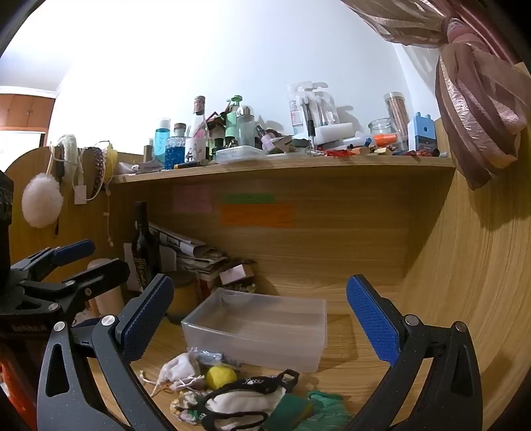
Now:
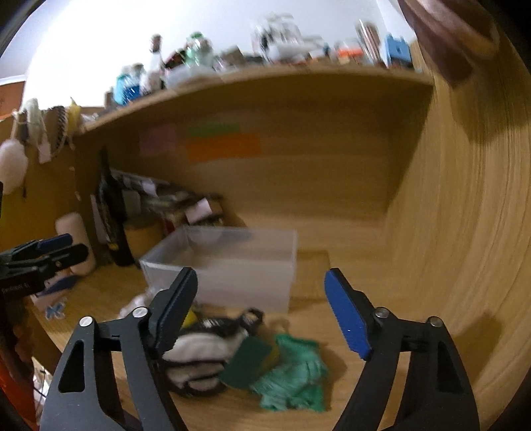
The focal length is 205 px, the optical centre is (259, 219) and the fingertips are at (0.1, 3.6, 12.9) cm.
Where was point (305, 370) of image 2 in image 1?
[334, 418]
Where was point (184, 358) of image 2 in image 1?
[229, 410]
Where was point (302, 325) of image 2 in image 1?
[329, 382]
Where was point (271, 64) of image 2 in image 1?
[317, 150]
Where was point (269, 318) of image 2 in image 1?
[301, 377]
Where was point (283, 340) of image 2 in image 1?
[315, 395]
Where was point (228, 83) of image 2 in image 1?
[278, 168]
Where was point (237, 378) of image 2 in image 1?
[277, 426]
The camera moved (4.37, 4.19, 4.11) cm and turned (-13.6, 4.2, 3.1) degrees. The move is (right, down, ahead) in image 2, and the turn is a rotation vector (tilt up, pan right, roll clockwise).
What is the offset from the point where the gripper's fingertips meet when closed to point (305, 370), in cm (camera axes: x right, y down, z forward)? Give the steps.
Match in image 1: (334, 418)
Lens distortion: too large to triangulate
Estimated depth ≈ 15.9 cm
Right of the camera ≈ 4.6 cm
Down from the camera ≈ 15.0 cm
From the fingertips = (right, down, depth) − fingertips = (4.6, 15.0, 15.9) − (0.1, 3.6, 12.9) = (4.5, 11.4, 3.0) cm
Between the fingers? no
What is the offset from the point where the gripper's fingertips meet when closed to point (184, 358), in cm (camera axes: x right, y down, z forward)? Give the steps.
Match in image 1: (229, 410)
Lens distortion: too large to triangulate
Estimated depth ≈ 18.1 cm
Right of the camera ≈ -8.4 cm
Down from the camera ≈ 15.7 cm
From the fingertips = (right, down, depth) − fingertips = (-8.4, 15.7, 18.1) − (0.1, 3.6, 12.9) = (-8.5, 12.1, 5.2) cm
Between the fingers? no
